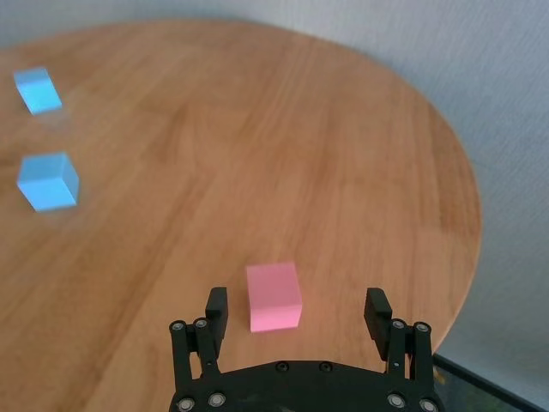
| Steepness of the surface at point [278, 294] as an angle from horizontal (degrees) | 1 |
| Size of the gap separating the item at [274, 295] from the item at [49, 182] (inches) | 6.2 |
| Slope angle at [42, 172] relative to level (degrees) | 1 |
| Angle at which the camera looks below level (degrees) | 48 |
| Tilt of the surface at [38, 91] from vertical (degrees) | 1 |
